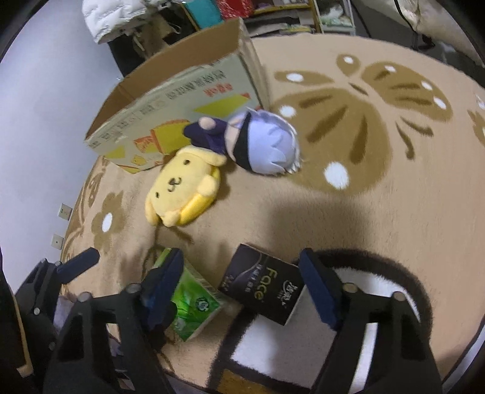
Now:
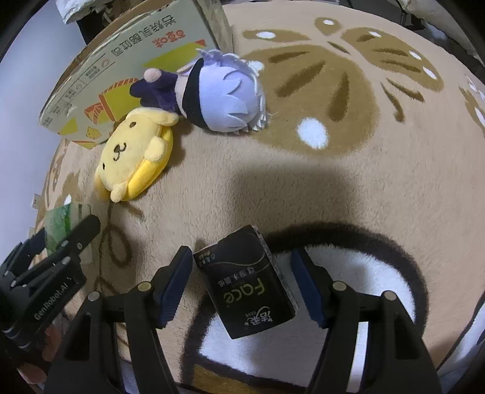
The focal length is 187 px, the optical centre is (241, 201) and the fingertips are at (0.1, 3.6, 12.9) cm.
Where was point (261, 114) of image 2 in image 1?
[295, 160]
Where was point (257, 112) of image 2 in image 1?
[293, 160]
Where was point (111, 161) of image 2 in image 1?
[165, 191]
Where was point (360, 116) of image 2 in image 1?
[376, 158]
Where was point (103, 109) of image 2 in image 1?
[152, 142]
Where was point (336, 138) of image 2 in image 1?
[355, 178]
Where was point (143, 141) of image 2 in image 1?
[197, 178]
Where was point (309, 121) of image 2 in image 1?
[334, 165]
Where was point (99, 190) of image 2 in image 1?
[150, 215]
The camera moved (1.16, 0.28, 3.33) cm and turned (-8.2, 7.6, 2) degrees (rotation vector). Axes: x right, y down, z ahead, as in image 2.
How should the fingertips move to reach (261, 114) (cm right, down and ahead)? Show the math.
Same point in image 1: (295, 160)
Lens distortion: too large to triangulate
Estimated depth ≈ 12.1 cm
Right of the camera ≈ 1.4 cm
Down from the camera ≈ -6.1 cm
Offset = (right, down, depth) - fingertips = (1.4, -6.1, 12.1) - (0.1, 3.6, 12.9) = (1.3, -9.7, -0.8) cm
Is that point where the fingertips would close? no
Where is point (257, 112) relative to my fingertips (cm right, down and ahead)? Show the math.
Same point in image 1: (293, 160)
Lens distortion: too large to triangulate
Estimated depth ≈ 11.8 cm
Right of the camera ≈ 1.1 cm
Down from the camera ≈ -6.1 cm
Offset = (right, down, depth) - fingertips = (1.1, -6.1, 11.8) - (0.1, 3.6, 12.9) = (1.0, -9.7, -1.1) cm
Is that point where the fingertips would close? no
